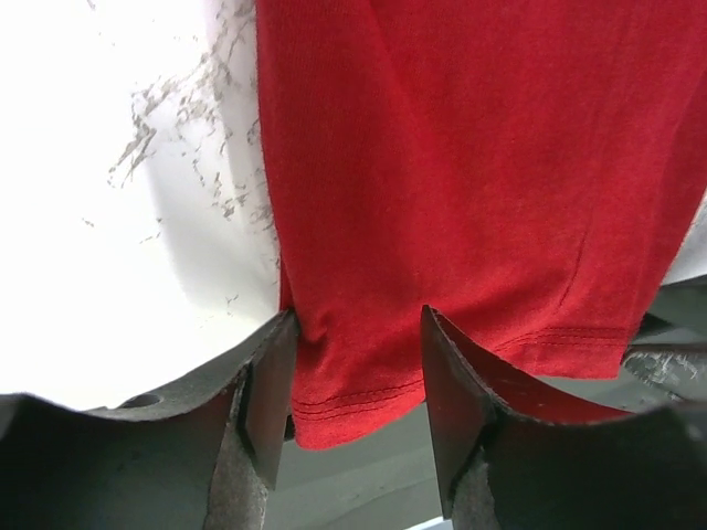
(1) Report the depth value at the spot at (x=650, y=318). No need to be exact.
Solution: 22 cm
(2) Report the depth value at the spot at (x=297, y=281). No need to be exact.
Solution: 13 cm
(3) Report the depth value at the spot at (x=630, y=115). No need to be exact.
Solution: 15 cm
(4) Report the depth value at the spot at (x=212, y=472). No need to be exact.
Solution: 7 cm
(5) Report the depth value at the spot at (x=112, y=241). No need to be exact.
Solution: 12 cm
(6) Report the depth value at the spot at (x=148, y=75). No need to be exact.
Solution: 10 cm
